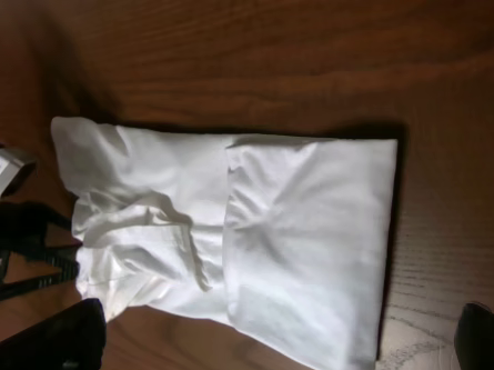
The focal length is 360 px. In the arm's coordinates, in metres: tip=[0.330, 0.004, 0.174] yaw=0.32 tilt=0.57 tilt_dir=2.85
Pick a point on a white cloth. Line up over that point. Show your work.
White cloth: at (231, 223)
Spot straight below the gripper: (403, 222)
Error right in the picture ≈ -0.144 m
Error up in the picture ≈ -0.012 m
Picture right, in the arm's axes = (cos(yaw), sin(yaw)) = (cos(0.32), sin(0.32)) = (0.949, 0.315)
Picture up, in the arm's axes = (-sin(yaw), cos(yaw)) = (-0.315, 0.949)
Move = error right × picture right + error up × picture up = -0.144 × (0.949, 0.315) + (-0.012) × (-0.315, 0.949) = (-0.133, -0.057) m
Target = tip + move = (0.330, 0.004) + (-0.133, -0.057) = (0.197, -0.053) m
Distance to move = √((-0.133)² + (-0.057)²) = 0.145 m
Lined up before the move (within 0.02 m)? 0.145 ≥ 0.02, so no
